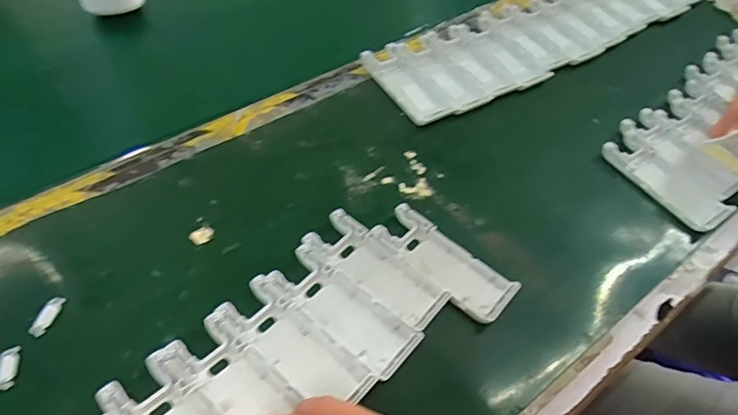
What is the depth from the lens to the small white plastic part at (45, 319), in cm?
32.0
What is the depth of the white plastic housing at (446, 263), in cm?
37.2
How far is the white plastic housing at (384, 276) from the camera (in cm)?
36.2
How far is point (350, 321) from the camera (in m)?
0.335
